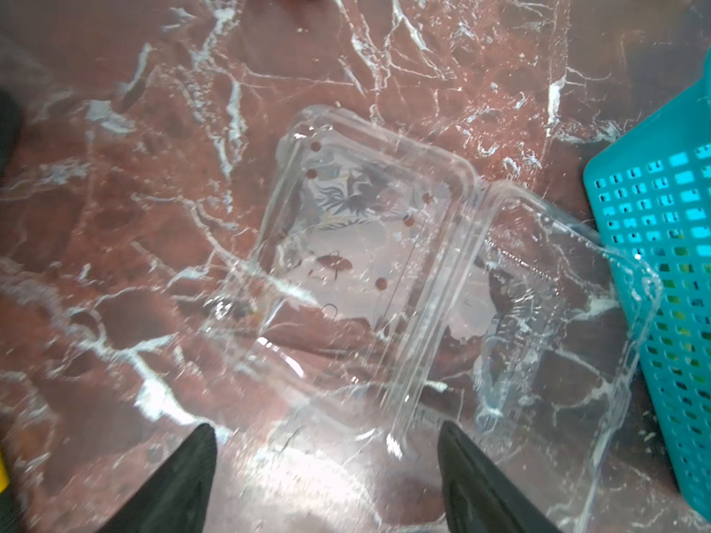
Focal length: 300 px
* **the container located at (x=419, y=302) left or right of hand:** right
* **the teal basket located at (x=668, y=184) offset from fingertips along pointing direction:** 12.6 centimeters
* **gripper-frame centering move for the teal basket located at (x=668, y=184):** 21.6 centimeters right / 4.6 centimeters up
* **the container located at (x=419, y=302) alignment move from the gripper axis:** 7.2 centimeters right / 3.9 centimeters down
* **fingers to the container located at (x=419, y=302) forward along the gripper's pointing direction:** 13.0 centimeters
